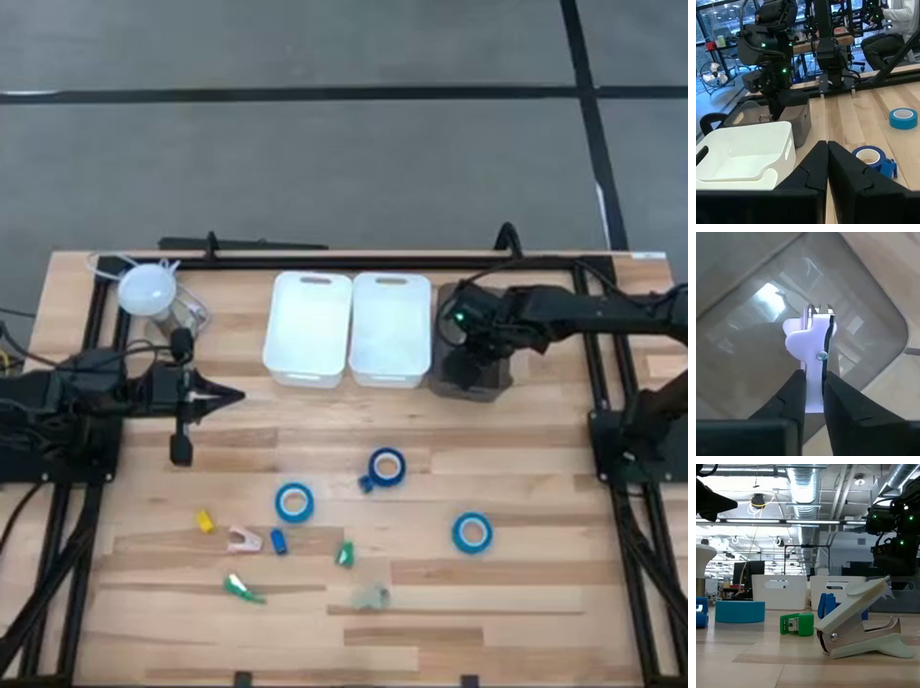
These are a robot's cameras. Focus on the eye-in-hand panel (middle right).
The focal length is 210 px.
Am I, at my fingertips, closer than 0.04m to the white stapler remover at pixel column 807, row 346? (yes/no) yes
